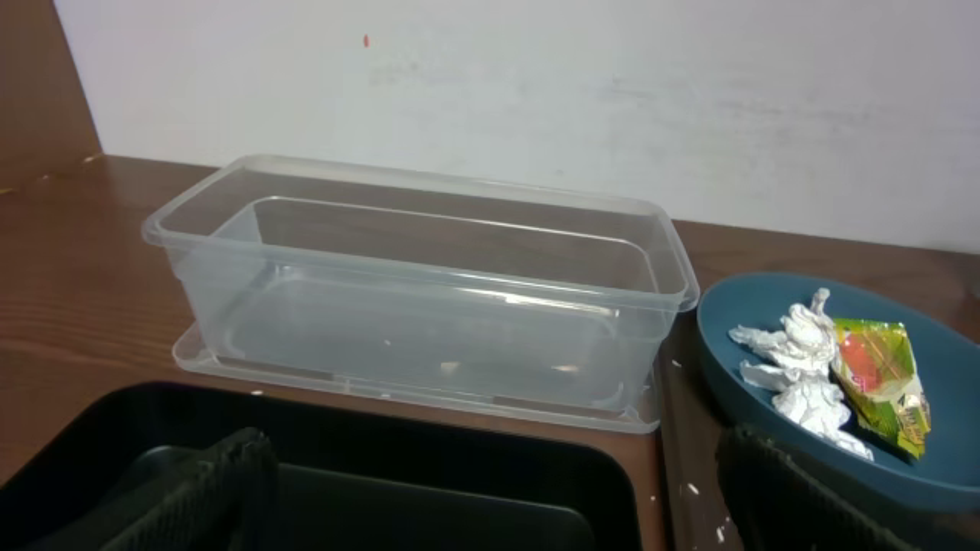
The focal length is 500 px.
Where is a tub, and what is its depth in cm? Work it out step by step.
Pixel: (415, 291)
Opposite edges: (167, 254), (672, 321)
Span in the image = √((672 - 167)² + (321 - 254)²) = 509 px
True span ≈ 28.7 cm
Distance = focal length · true span / span in the image = 500 · 28.7 / 509 = 28.2 cm
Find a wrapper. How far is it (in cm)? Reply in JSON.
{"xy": [881, 375], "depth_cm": 35.9}
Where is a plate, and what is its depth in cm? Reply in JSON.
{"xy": [735, 384], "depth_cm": 29.5}
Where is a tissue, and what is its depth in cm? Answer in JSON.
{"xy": [797, 360], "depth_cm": 35.6}
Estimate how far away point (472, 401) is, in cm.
32.2
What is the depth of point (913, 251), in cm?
59.0
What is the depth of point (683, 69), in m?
0.527
